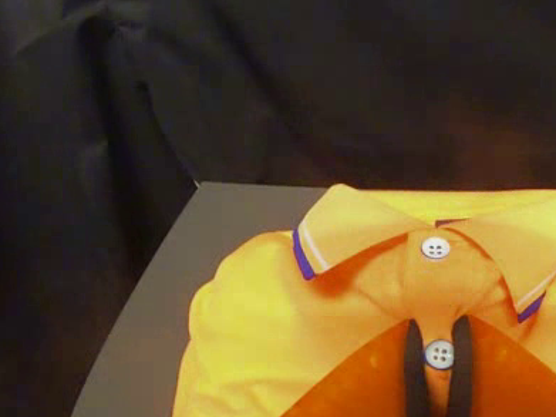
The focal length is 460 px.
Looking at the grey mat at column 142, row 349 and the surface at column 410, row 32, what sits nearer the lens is the grey mat at column 142, row 349.
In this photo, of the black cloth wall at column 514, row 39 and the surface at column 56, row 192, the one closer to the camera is the black cloth wall at column 514, row 39.
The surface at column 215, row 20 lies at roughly 28 in from the camera.
